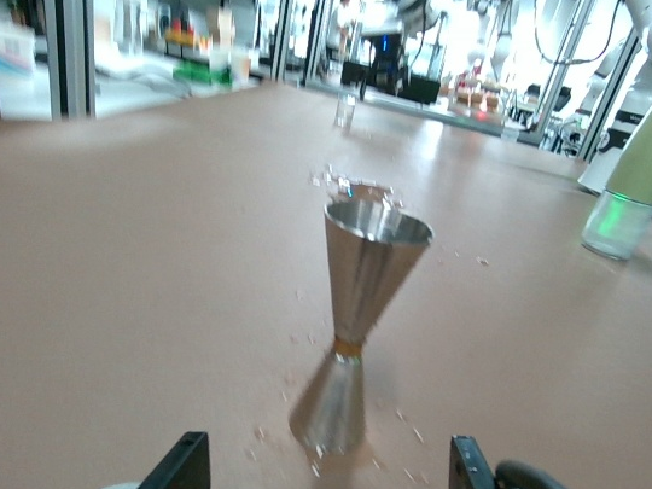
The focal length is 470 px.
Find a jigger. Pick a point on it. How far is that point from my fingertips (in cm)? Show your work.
Where the fingertips would meet: at (329, 463), depth ≈ 16.4 cm
Jigger: at (374, 242), depth ≈ 17.6 cm
Ahead = object depth - fingertip depth = 17.6 - 16.4 = 1.2 cm
Right of the fingertips ≈ 1.6 cm
Down from the fingertips ≈ -7.9 cm
Distance = √(ahead² + right² + down²) = √(1.2² + 1.6² + (-7.9)²) = 8.1 cm
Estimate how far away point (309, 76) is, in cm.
230.1
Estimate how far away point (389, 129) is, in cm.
126.8
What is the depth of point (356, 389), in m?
0.231
